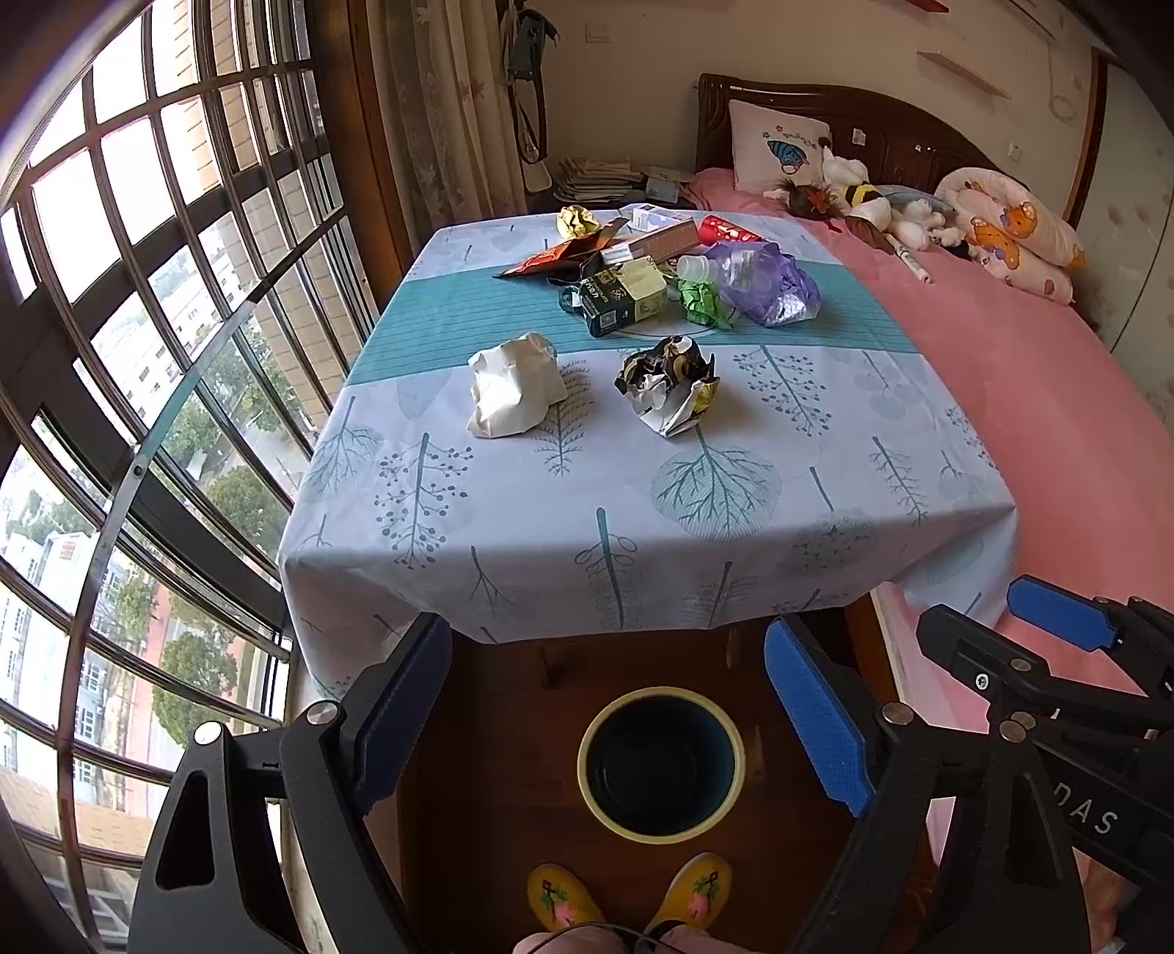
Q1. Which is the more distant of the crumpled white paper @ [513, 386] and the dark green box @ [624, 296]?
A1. The dark green box, by depth.

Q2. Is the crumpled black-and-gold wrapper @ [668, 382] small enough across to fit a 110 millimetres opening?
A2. yes

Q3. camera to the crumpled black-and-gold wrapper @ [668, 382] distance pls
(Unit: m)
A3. It's roughly 0.333 metres from the lens.

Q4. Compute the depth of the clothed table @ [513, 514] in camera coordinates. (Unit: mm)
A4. Its depth is about 314 millimetres.

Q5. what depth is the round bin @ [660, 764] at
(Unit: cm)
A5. Estimated at 75.9 centimetres.

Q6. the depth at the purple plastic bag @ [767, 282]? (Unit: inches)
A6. Estimated at 16.9 inches.

